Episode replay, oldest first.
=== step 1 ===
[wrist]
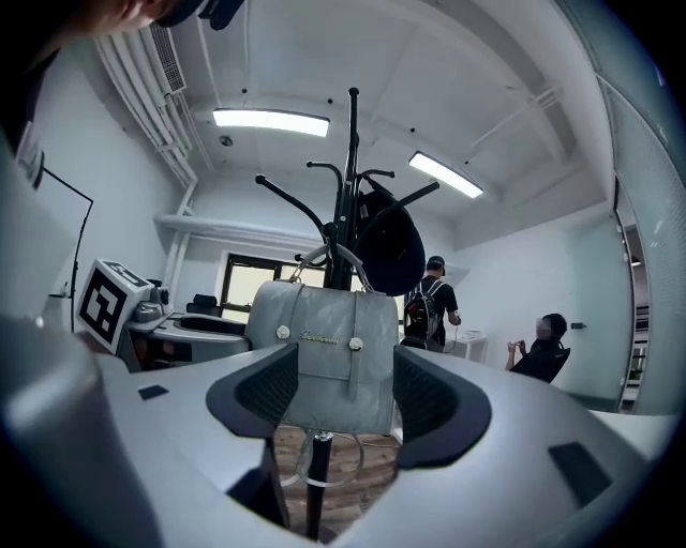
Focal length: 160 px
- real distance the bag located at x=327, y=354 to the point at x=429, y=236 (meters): 3.32
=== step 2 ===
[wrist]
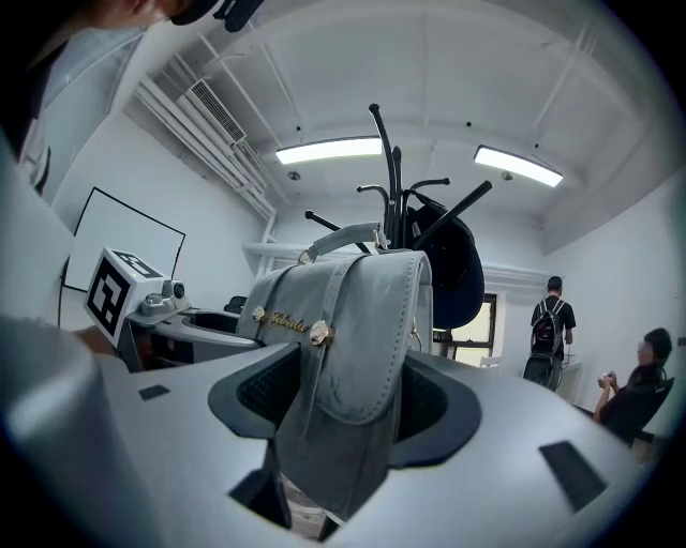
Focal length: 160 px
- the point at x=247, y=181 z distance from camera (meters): 2.01
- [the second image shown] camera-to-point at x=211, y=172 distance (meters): 1.82
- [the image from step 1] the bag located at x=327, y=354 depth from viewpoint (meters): 0.17
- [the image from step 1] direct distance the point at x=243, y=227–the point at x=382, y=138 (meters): 2.10
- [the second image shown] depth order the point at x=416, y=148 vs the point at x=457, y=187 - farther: point at x=457, y=187
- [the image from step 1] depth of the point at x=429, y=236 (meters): 2.93
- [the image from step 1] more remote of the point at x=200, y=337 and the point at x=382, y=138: point at x=382, y=138
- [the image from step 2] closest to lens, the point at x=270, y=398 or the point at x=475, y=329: point at x=270, y=398
